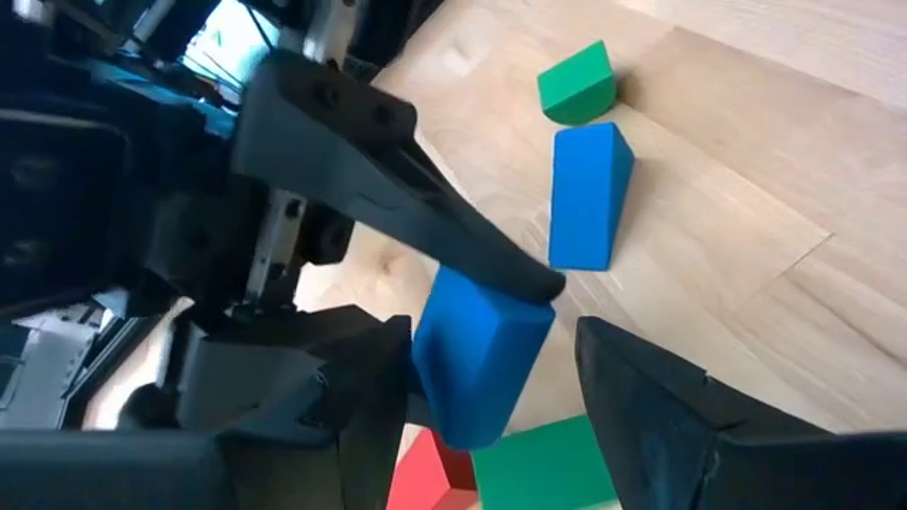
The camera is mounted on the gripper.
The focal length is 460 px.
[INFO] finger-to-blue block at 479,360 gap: 15 mm
